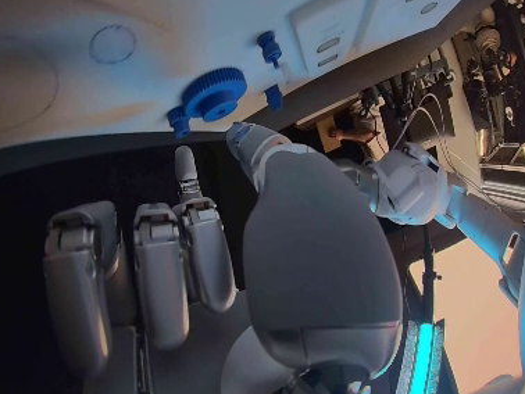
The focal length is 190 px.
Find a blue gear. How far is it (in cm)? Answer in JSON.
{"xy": [215, 95], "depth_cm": 15.3}
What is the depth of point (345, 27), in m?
0.12
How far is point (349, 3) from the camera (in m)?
0.09
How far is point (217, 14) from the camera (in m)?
0.09
